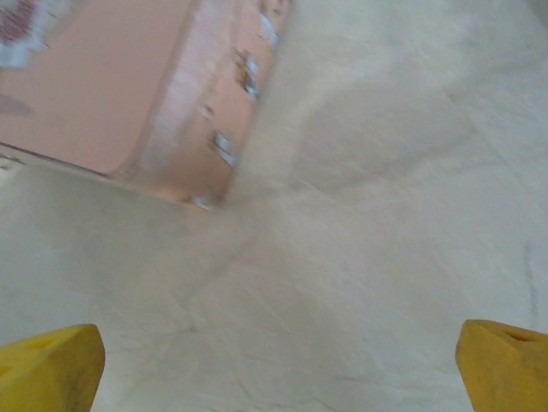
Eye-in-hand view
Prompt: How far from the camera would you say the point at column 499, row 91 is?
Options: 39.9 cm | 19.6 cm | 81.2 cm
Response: 19.6 cm

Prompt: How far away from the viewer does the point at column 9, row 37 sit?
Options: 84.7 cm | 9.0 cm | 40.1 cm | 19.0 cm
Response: 19.0 cm

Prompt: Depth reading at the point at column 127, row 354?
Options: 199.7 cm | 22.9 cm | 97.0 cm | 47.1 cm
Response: 22.9 cm

